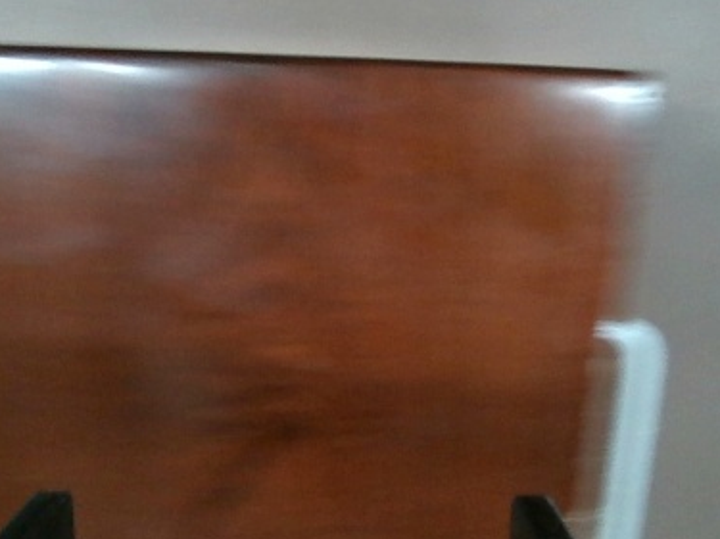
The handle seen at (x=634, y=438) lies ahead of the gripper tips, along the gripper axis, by 29.0 cm.
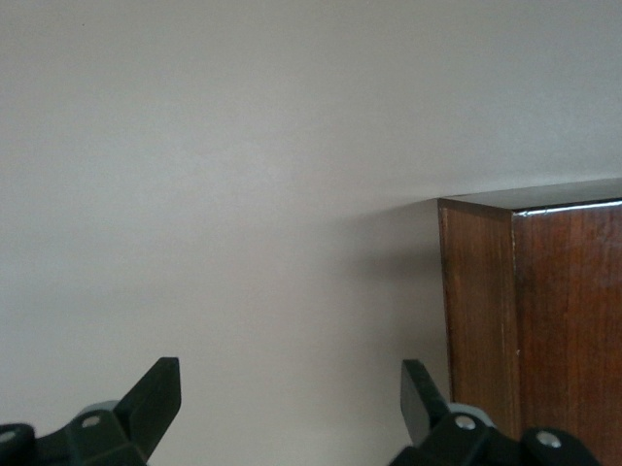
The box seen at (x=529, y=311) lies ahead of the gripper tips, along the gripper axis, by 12.7 cm.
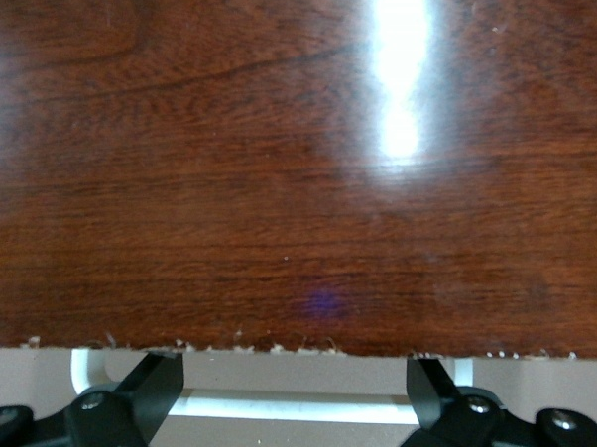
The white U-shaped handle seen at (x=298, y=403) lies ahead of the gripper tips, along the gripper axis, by 2.2 cm.
